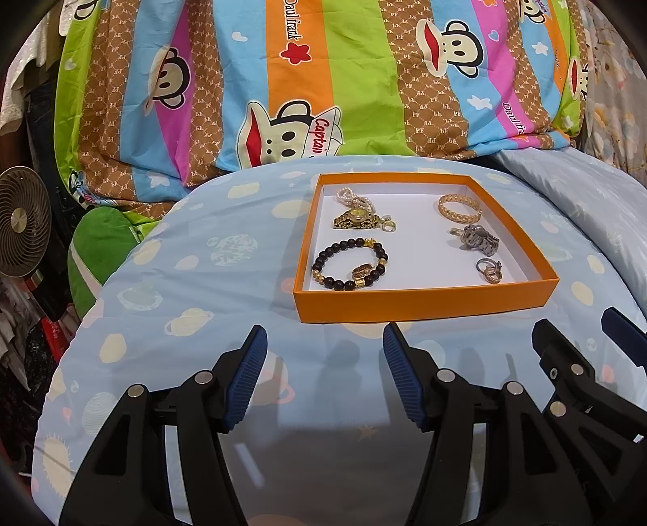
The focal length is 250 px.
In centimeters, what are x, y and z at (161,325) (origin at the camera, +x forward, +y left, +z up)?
(17.3, 13.7, -5.3)

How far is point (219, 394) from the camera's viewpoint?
6.7cm

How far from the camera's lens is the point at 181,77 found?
1.400 ft

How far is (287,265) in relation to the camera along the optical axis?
8.57 inches

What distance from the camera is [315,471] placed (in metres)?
0.09

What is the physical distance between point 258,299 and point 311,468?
5.08 inches

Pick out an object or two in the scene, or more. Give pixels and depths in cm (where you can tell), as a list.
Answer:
- orange box lid [425,302]: 14.5 cm
- striped monkey-print quilt [323,81]: 41.1 cm
- silver watch [475,239]: 20.3 cm
- green cushion [105,242]
- dark bead bracelet [349,263]
- small fan [20,220]

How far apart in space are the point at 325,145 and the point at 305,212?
0.781 ft

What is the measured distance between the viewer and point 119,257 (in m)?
0.38

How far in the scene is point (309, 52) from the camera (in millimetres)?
392

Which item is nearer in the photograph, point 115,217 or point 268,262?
point 268,262

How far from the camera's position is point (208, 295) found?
0.647ft

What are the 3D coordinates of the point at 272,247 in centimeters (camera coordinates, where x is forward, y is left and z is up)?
(24.0, 5.0, 1.5)

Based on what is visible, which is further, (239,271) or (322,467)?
(239,271)

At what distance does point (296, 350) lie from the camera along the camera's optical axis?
0.496ft

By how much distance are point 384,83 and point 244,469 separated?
1.978 feet

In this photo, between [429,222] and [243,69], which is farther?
[243,69]

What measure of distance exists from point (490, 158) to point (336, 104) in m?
0.34
